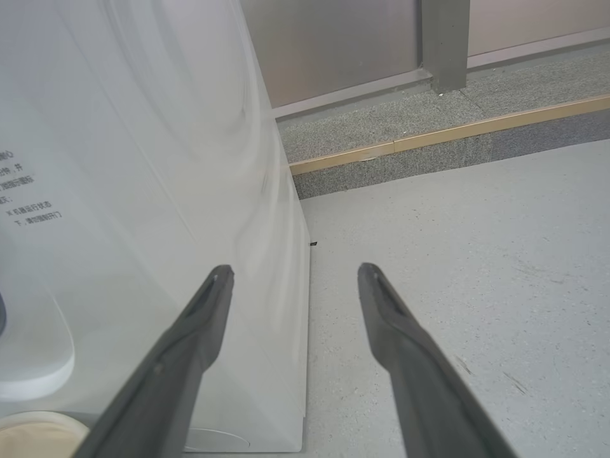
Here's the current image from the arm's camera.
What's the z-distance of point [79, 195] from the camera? 15.4 centimetres.
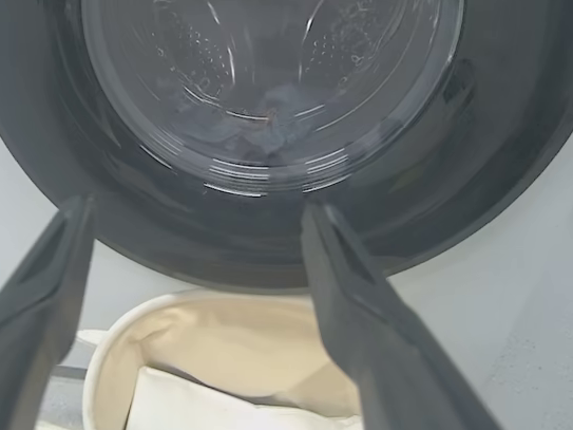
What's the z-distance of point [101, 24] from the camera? 40.9 centimetres.
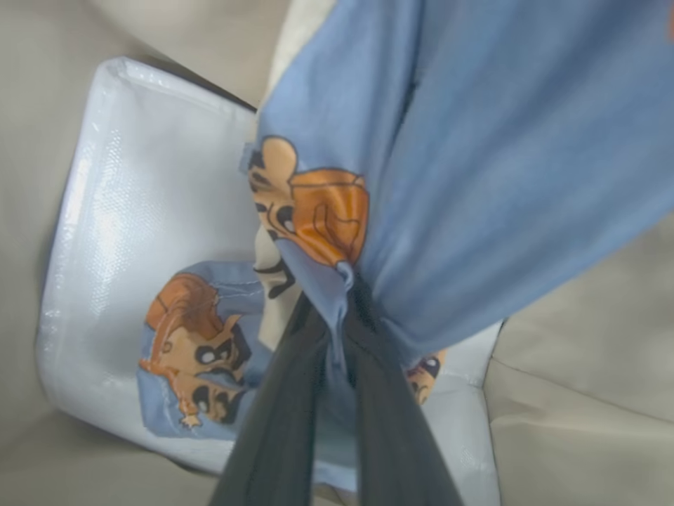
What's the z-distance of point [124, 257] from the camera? 17.8 centimetres.
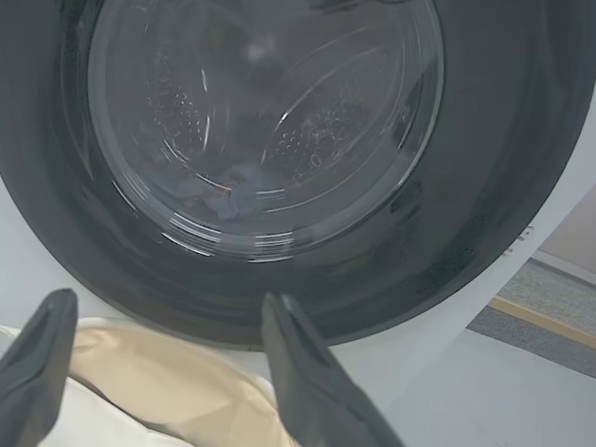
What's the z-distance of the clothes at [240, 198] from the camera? 48.5 centimetres.
